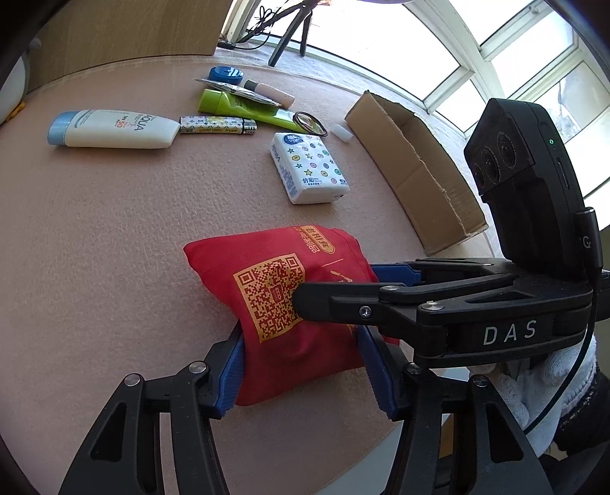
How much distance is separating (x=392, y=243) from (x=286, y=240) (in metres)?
0.165

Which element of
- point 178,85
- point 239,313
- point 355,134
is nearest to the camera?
point 239,313

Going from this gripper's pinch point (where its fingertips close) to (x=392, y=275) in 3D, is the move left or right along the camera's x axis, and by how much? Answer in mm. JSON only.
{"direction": "right", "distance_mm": 59}

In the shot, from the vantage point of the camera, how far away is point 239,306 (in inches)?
4.09

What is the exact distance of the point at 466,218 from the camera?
1.166ft

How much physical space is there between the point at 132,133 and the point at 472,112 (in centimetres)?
168.3

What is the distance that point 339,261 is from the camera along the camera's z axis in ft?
0.455

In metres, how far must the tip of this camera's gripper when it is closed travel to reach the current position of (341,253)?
0.047

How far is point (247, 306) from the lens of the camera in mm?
104

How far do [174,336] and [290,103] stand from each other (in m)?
0.301

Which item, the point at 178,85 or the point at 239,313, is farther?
the point at 178,85

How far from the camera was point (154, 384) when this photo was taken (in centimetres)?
6.5

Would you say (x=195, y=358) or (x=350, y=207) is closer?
(x=195, y=358)

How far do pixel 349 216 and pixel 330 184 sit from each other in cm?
4.9

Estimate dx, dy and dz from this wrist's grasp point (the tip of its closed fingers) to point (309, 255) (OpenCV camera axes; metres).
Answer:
(0.002, -0.037, 0.000)

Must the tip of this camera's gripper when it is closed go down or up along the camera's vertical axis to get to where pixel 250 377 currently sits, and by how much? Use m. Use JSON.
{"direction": "down", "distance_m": 0.022}

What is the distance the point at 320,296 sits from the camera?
0.353 feet

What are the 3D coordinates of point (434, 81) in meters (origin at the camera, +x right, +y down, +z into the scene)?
(0.562, -0.788, 0.693)

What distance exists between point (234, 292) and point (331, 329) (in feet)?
0.175

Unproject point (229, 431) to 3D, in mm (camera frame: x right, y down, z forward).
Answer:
(-49, 109, 114)

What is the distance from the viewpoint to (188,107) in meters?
0.199

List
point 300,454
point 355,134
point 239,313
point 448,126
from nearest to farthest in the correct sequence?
point 239,313 → point 300,454 → point 355,134 → point 448,126

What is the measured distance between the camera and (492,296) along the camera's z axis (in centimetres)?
6.2

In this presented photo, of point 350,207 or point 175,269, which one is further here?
point 350,207

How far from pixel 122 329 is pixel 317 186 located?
183mm

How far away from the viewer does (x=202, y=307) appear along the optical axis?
14.0 cm

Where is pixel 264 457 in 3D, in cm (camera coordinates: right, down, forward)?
(-2.8, 13.2, 11.4)
